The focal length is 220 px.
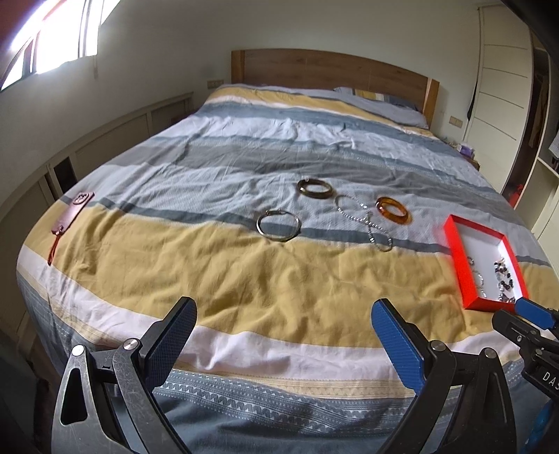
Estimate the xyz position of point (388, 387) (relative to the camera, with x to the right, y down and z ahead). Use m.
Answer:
(0.104, 0.149, 0.157)

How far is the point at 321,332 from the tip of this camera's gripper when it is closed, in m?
0.112

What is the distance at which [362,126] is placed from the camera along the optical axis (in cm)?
95.4

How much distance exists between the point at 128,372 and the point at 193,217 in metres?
0.325

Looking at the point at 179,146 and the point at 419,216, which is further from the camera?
the point at 179,146

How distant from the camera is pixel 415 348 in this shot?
0.066 meters

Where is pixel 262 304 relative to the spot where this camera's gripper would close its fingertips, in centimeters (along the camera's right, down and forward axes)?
(-2.6, 4.3, 11.2)

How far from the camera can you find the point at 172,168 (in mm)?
475

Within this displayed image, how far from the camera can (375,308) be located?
0.107 m

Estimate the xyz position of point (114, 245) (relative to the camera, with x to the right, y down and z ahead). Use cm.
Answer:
(-29.4, 1.3, 28.7)

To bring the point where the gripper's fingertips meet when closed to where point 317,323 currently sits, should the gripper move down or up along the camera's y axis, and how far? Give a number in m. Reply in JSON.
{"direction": "down", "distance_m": 0.058}

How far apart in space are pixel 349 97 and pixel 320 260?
1494 millimetres

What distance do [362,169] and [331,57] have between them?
1500mm

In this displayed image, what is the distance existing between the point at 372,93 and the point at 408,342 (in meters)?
1.905

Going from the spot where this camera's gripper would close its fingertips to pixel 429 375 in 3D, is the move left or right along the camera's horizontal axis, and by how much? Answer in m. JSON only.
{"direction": "right", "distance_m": 0.049}

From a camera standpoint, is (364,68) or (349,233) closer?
(349,233)

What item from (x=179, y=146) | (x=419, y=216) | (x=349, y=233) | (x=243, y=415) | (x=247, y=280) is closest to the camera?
(x=243, y=415)

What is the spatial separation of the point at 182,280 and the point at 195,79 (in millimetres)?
2188

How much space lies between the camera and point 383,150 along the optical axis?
27.71 inches

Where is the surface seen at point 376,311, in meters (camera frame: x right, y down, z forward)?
(0.050, 0.040, 0.105)

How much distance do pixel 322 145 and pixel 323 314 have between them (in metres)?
0.575

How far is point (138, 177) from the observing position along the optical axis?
1.417 feet

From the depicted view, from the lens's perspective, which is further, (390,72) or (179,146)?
(390,72)

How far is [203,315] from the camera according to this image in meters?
0.229

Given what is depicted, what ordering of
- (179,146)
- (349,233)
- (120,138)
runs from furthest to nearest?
(120,138)
(179,146)
(349,233)

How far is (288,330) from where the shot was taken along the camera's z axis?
0.216 meters

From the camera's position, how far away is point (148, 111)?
46.90 inches
